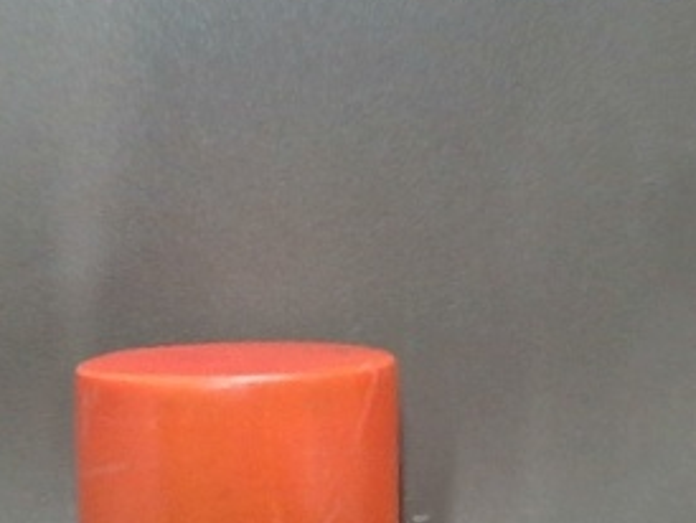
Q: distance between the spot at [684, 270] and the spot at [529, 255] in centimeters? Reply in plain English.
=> I get 2.9 cm.
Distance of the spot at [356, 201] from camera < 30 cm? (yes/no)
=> yes
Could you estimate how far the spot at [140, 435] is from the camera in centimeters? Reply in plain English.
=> Approximately 12.2 cm.
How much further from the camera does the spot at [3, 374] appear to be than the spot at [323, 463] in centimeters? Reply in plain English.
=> By about 4.6 cm.
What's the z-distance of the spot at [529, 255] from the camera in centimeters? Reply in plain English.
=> 17.8 cm.
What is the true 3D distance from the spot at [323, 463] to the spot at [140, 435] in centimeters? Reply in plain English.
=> approx 2.3 cm
